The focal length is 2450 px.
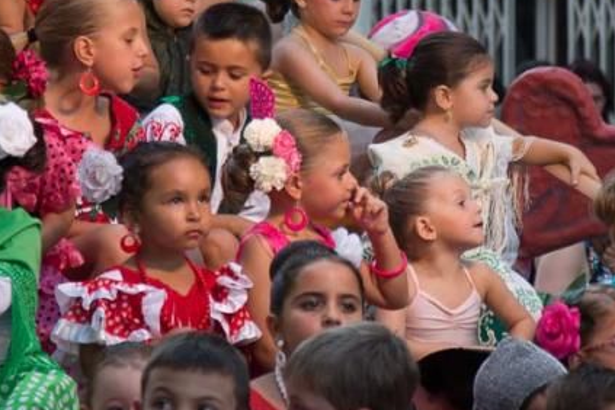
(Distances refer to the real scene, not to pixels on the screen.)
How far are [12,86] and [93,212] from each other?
0.49 meters

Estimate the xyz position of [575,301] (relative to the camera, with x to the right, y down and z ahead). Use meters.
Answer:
(0.74, 0.27, 6.77)

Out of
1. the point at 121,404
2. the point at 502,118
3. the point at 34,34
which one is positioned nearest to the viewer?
the point at 121,404

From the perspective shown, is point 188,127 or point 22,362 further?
point 188,127

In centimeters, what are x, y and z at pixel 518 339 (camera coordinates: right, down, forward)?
(56, 36, 654)

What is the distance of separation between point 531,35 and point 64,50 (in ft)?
26.4

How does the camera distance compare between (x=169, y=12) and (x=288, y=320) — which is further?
(x=169, y=12)

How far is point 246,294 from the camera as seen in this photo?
22.1 feet

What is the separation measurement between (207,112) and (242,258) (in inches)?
39.0

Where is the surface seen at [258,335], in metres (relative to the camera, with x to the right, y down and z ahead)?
(-0.13, 0.35, 6.69)

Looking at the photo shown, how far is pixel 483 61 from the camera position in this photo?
328 inches

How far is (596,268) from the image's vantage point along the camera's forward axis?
9024 mm

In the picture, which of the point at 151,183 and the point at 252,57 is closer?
the point at 151,183

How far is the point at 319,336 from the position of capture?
18.5 feet

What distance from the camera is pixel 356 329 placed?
5.63 metres

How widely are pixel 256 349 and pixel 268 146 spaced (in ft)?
2.07

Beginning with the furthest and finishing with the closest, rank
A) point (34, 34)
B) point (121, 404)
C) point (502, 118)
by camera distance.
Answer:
point (502, 118) → point (34, 34) → point (121, 404)

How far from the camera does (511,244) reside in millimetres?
8533

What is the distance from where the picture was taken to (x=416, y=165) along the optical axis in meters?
8.08

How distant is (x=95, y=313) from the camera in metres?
6.50

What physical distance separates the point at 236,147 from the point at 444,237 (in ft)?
2.27

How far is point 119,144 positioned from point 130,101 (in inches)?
25.7

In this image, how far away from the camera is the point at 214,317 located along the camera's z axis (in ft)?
21.7
